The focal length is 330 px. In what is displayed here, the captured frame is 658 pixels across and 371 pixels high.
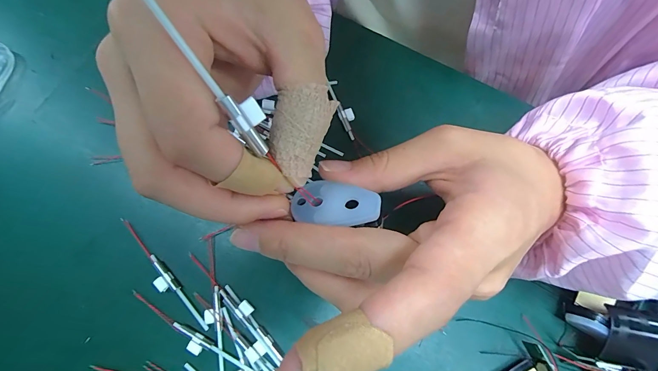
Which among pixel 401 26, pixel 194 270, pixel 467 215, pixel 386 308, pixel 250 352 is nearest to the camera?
pixel 386 308

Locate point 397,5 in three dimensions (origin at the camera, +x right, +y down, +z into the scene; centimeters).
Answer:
(5.3, -13.9, 25.2)

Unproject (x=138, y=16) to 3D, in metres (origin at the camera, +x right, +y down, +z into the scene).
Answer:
(-0.054, -0.048, 0.092)

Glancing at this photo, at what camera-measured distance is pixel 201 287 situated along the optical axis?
0.678ft

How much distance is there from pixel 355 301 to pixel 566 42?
212 millimetres

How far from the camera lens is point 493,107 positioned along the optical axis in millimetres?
243

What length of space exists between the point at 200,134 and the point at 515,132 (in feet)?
0.504

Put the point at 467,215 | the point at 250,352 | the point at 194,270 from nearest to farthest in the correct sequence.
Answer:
1. the point at 467,215
2. the point at 250,352
3. the point at 194,270

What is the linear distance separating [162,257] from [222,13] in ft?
0.543

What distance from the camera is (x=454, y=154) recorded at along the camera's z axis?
0.432 feet

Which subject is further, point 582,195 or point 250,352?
point 250,352

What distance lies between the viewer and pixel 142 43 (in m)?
0.095

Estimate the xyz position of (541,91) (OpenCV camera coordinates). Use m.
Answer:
(0.169, -0.074, 0.259)

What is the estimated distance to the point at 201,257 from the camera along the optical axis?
0.213 m

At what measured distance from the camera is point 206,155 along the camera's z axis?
3.84 inches

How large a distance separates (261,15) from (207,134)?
47mm

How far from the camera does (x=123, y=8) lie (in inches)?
3.59

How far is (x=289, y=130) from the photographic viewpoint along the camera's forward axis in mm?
113

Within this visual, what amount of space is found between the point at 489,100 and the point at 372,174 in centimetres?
16.2

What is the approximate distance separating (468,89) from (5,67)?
351 millimetres

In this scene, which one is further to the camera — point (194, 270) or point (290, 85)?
point (194, 270)

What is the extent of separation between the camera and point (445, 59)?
0.299 metres
